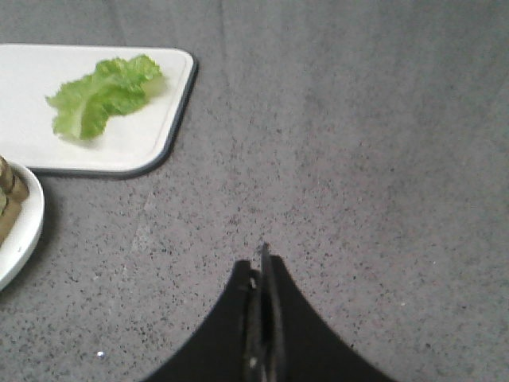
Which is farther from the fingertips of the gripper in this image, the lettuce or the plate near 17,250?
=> lettuce
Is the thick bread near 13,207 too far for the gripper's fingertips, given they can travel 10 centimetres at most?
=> yes
